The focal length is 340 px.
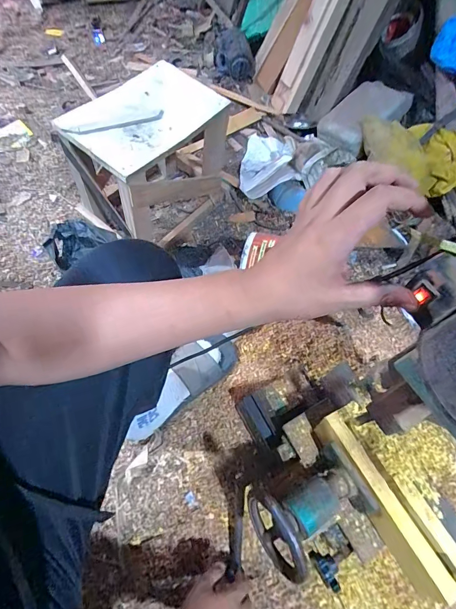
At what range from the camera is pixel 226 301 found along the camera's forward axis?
0.962ft

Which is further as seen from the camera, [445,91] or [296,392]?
[445,91]

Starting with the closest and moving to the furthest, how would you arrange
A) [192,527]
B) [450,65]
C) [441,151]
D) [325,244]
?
[325,244]
[192,527]
[450,65]
[441,151]

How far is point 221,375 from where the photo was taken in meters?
0.788

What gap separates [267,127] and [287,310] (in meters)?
1.297

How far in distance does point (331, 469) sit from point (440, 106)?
3.913 feet

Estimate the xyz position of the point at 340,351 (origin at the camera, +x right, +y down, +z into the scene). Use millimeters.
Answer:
(242, 98, 758)

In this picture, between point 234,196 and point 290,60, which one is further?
point 290,60

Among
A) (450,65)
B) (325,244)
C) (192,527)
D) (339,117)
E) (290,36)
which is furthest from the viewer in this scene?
(290,36)

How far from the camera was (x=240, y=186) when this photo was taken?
3.734 feet

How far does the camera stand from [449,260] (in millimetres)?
267

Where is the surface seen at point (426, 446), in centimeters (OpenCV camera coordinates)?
(37.3, 26.5, 68.2)

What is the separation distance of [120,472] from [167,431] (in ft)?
0.390

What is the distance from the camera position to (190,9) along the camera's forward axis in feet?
6.965

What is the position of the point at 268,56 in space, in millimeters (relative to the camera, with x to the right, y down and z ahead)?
(177, -1093, 1438)

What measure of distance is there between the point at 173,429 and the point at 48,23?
2.237 m

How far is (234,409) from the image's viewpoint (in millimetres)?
768

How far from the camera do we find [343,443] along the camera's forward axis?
55.1cm

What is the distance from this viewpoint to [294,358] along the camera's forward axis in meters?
0.748

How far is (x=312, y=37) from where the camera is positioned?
123.3cm

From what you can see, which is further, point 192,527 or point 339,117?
point 339,117

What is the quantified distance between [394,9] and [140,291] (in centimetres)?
141.6

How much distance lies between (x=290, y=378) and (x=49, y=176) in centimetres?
96.6
